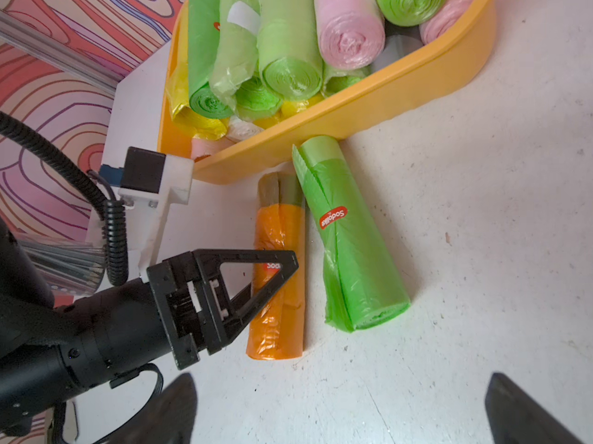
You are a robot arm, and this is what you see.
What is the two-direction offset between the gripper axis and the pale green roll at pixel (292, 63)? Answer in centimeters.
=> To center the pale green roll at pixel (292, 63) on the tool axis, the gripper moves 3.8 centimeters to the left and 7.7 centimeters up.
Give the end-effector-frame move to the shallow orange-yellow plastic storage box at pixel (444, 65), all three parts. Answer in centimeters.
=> The shallow orange-yellow plastic storage box is 6.4 centimeters to the right, 7.8 centimeters up and 15.3 centimeters forward.
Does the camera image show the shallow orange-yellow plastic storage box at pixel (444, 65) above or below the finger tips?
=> In the camera image, the shallow orange-yellow plastic storage box at pixel (444, 65) is above the finger tips.
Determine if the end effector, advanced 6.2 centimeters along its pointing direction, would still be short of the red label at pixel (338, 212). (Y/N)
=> Y.
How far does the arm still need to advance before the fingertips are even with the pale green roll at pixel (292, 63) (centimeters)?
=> 19.2 centimeters along the approach axis.
